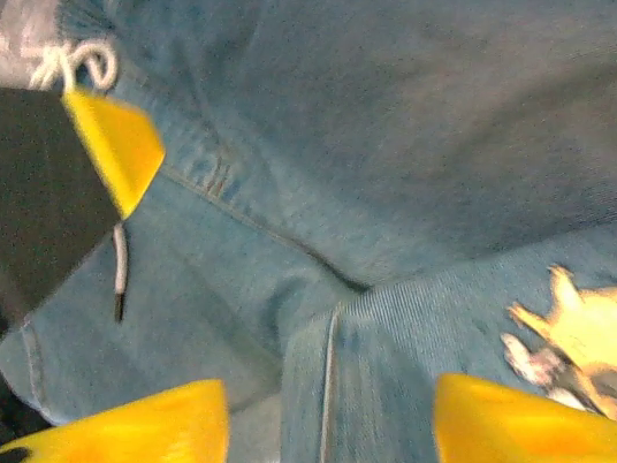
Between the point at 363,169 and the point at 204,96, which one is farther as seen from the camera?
the point at 204,96

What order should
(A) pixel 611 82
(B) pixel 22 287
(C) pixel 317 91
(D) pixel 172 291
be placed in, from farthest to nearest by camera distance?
(D) pixel 172 291 → (C) pixel 317 91 → (A) pixel 611 82 → (B) pixel 22 287

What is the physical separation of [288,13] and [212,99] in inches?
2.68

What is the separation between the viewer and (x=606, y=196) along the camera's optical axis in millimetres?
195

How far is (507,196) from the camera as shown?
8.34 inches

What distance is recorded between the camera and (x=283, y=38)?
10.09 inches

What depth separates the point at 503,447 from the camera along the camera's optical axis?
6.2 cm

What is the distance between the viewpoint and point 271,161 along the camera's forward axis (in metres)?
0.256

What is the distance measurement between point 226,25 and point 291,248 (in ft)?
0.470

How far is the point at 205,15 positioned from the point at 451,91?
0.158 m

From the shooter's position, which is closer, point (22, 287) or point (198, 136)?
point (22, 287)

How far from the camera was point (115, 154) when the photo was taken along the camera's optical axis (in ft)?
0.403

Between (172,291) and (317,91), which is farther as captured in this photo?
(172,291)

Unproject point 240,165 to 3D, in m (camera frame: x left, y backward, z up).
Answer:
(0.040, -0.266, 0.039)

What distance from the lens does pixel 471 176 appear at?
21.9 cm

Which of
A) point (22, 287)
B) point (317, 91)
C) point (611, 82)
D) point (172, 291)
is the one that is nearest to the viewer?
point (22, 287)

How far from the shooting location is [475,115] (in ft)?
0.723

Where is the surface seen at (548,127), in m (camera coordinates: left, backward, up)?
(-0.113, -0.206, 0.049)

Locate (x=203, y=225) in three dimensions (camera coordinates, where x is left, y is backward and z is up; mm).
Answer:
(64, -277, 4)

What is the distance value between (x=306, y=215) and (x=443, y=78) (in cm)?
10.0

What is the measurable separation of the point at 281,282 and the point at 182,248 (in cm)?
8.7

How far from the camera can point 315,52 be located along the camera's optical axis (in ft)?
0.821

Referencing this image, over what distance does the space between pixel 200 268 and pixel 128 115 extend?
0.155 metres
